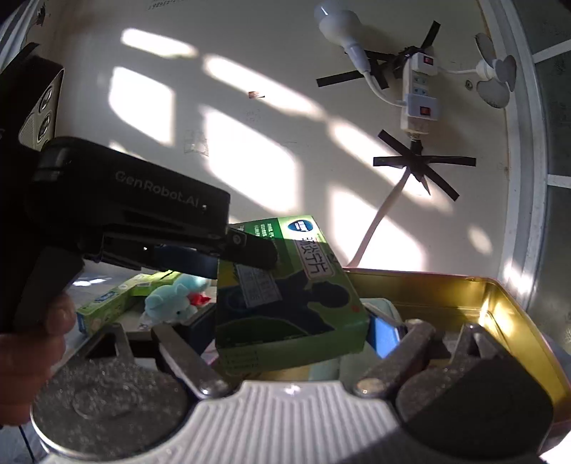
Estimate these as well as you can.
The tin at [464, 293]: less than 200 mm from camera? No.
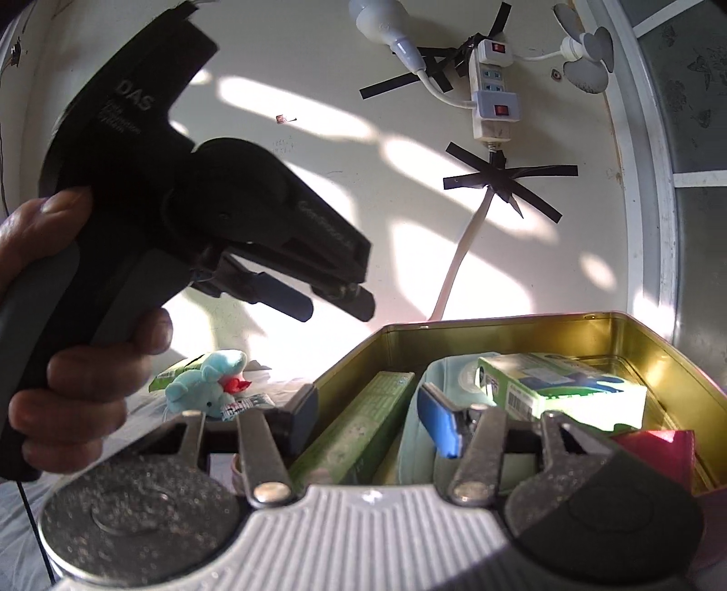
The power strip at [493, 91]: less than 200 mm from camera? No.
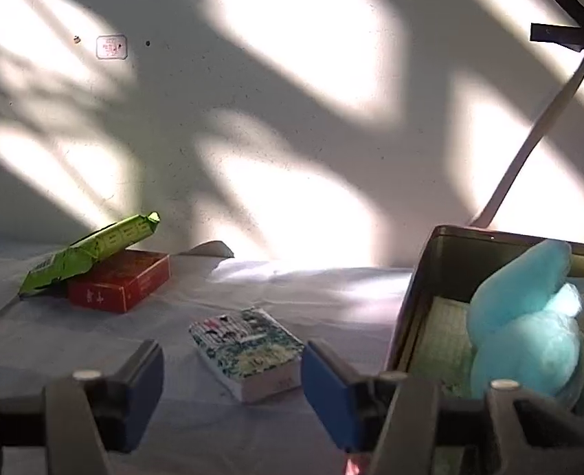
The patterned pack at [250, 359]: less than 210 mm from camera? No.
